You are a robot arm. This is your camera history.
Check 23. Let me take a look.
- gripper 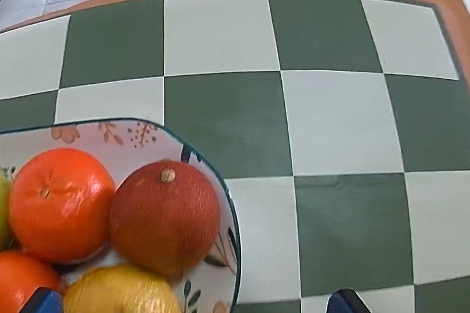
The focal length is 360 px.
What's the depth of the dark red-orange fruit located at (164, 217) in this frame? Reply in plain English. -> It's roughly 6.2in from the lens.
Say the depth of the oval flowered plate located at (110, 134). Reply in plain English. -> Roughly 8.2in.
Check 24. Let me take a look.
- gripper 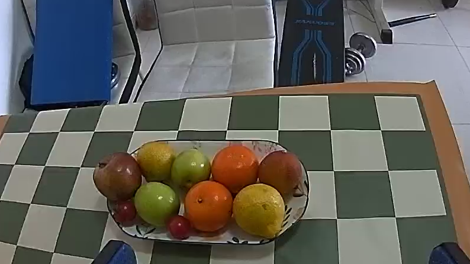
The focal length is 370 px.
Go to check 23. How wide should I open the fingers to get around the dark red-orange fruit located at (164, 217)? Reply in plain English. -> Around 2.1in, I'd say.
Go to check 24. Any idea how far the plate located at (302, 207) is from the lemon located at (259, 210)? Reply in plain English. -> They're about 2.5in apart.
